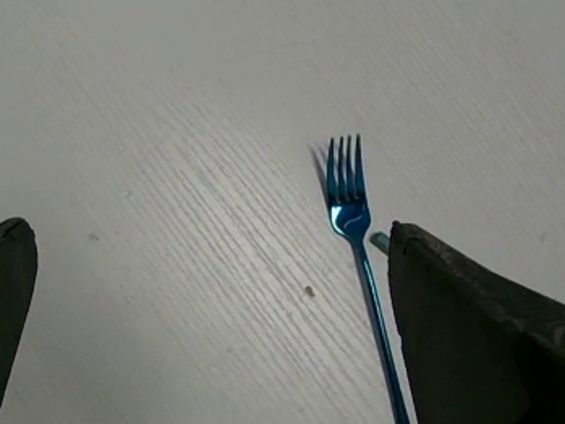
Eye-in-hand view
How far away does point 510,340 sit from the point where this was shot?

8.6 cm

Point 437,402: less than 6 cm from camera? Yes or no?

No

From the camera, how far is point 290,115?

36.5 cm

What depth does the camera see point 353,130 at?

37.5 cm

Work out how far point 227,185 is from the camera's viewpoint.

35.0 cm

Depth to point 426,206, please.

38.2 cm

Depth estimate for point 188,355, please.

33.5 cm

